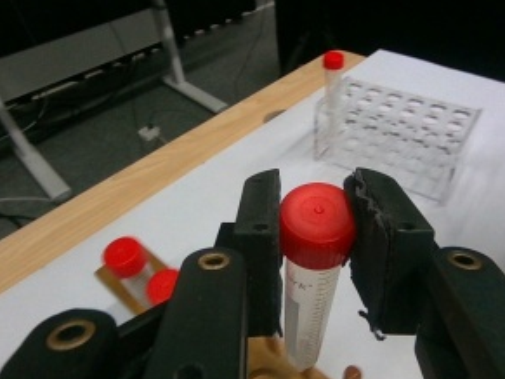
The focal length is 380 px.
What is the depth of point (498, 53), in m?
0.988
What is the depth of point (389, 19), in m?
1.256
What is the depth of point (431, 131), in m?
0.367
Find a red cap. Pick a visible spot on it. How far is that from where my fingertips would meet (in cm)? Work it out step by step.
Where the fingertips would meet: at (313, 215), depth ≈ 11.4 cm
Red cap: at (318, 223), depth ≈ 8.3 cm
Ahead = object depth - fingertip depth = 8.3 - 11.4 = -3.1 cm
Right of the fingertips ≈ -0.1 cm
Down from the fingertips ≈ 0.0 cm
Total distance = √(ahead² + right² + down²) = √((-3.1)² + (-0.1)² + 0.0²) = 3.1 cm
